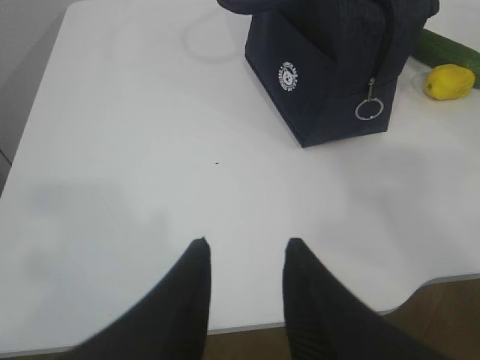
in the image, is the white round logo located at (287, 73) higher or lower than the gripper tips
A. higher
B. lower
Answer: A
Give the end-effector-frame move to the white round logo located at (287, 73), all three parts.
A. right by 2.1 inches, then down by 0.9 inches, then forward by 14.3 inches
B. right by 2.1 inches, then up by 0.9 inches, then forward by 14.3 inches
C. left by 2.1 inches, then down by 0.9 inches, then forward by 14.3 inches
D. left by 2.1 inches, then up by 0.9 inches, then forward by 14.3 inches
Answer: B
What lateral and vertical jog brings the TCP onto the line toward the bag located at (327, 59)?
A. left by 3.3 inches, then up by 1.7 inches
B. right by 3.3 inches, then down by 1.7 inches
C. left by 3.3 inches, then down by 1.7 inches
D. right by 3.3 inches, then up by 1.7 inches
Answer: D
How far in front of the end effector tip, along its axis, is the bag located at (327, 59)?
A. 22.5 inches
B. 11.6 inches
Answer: B
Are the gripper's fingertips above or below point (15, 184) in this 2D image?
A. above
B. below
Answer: B
